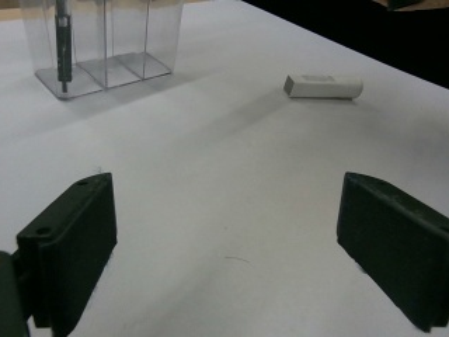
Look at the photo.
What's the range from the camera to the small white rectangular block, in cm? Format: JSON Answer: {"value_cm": 33.5}
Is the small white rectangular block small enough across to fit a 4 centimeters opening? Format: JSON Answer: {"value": true}
